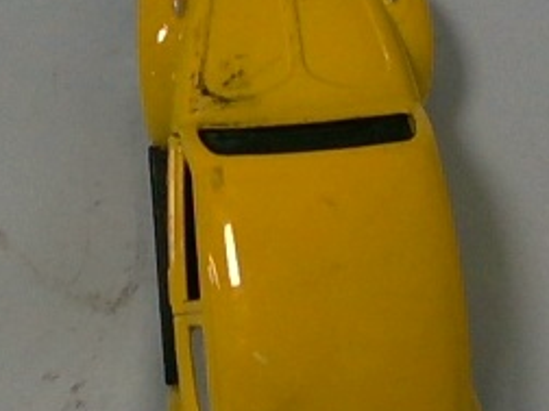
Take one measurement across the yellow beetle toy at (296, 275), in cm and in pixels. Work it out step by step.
Actual size ≈ 4.1 cm
Edges: (161, 286), (460, 262)
Size in the image = √((460 - 161)² + (286 - 262)²) = 300 px
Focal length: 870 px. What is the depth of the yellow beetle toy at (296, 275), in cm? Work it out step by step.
Distance from the camera = focal length · actual size / size in the image = 870 · 4.1 / 300 = 11.9 cm
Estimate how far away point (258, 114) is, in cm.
12.4
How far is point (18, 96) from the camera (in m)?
0.150
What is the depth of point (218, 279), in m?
0.112
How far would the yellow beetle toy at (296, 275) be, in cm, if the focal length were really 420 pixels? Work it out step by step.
Distance from the camera = focal length · actual size / size in the image = 420 · 4.1 / 300 = 5.7 cm
